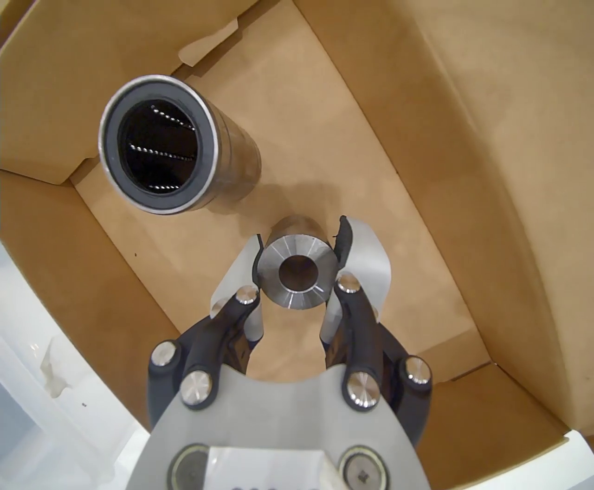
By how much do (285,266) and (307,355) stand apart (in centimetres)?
10.1

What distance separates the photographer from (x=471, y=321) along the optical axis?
149 millimetres

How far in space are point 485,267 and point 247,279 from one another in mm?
108

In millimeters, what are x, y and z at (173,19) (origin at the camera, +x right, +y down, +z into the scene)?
(-58, -110, 105)

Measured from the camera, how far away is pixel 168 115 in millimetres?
90

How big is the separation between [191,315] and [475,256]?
191 mm

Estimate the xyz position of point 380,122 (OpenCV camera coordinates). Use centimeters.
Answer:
(4.7, -5.8, 11.2)

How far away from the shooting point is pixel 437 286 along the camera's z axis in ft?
0.47

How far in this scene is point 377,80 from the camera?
0.09 meters

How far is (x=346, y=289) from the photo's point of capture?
0.285 ft

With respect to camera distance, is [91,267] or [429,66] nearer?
[429,66]

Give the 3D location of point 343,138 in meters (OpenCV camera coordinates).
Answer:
(0.032, -0.058, 0.132)

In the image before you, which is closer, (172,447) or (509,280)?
(172,447)

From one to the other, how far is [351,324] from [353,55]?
0.375 ft

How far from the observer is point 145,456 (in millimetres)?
46

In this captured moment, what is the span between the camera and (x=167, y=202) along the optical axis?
85 mm

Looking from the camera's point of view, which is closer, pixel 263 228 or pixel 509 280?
pixel 509 280

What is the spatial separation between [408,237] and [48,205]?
0.24 m

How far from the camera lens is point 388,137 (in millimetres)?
114

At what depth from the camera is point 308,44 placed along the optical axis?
123mm

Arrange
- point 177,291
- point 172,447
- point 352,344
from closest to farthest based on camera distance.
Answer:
point 172,447, point 352,344, point 177,291

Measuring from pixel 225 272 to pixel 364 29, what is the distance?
15.5 centimetres

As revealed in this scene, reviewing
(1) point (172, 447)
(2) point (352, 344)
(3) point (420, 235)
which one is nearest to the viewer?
(1) point (172, 447)
